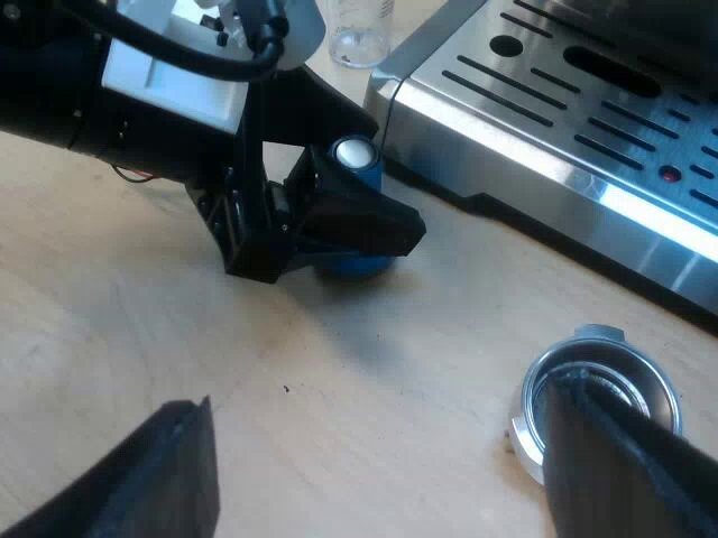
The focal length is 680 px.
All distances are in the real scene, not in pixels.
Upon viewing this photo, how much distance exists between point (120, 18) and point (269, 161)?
0.734 ft

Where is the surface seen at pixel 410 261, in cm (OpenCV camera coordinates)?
(2.2, -1.1, 37.1)

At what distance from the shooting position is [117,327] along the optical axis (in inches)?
13.52

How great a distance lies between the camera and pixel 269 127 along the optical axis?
13.55 inches

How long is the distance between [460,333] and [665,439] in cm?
26.0

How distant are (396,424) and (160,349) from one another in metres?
0.121

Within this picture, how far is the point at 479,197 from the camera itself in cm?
39.9

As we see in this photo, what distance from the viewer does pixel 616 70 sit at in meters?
0.382

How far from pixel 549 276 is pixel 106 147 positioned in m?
0.229

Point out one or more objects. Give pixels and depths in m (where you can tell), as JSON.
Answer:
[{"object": "measuring glass", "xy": [359, 34]}, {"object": "metal holder", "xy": [600, 355], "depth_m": 0.273}]

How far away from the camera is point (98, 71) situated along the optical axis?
0.241m

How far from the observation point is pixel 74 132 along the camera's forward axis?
0.249 meters

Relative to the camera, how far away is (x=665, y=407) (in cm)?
26.2

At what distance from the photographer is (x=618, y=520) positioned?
9.1 centimetres

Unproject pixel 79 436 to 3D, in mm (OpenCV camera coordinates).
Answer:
(-131, 70, 312)

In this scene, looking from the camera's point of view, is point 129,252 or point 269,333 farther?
point 129,252

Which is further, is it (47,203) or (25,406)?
(47,203)

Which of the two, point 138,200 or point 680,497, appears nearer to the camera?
point 680,497
